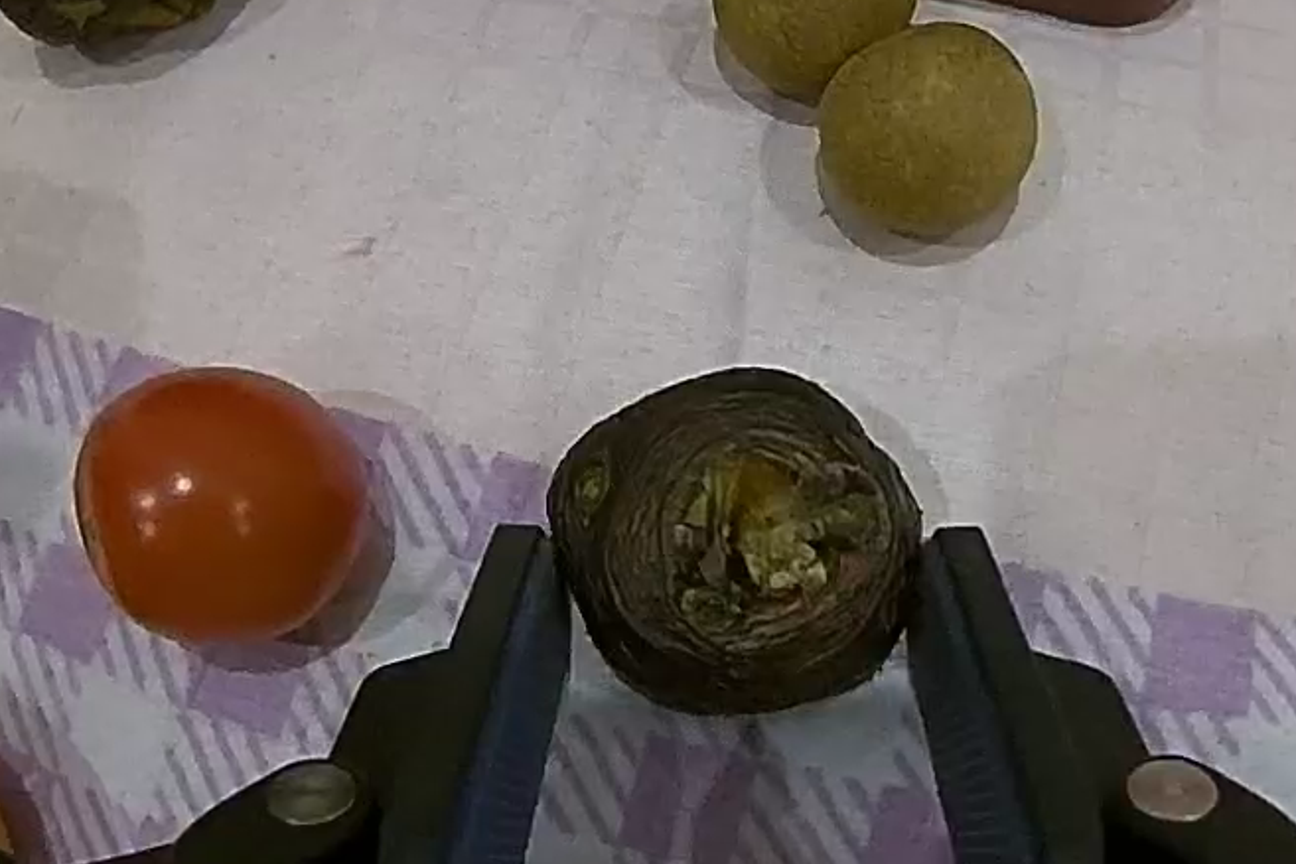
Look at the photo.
Q: A bar sliding in from the left side of the image would reach which one last, the tomato located at 221,502 or the dark wrinkled fruit located at 736,537?
A: the dark wrinkled fruit
Q: Of the two sideways gaps around the tomato located at 221,502, is the gap to the left border the smaller one?
A: yes
